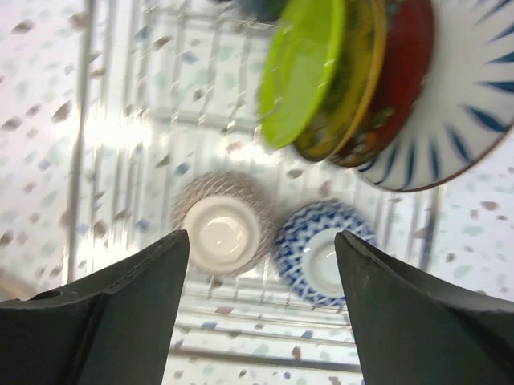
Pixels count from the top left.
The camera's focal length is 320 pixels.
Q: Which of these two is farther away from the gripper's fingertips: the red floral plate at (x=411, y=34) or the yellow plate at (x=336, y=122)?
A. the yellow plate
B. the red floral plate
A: B. the red floral plate
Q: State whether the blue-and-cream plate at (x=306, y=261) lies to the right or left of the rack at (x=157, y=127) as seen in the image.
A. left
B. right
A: B. right
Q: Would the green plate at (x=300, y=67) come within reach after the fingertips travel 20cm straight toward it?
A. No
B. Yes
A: B. Yes
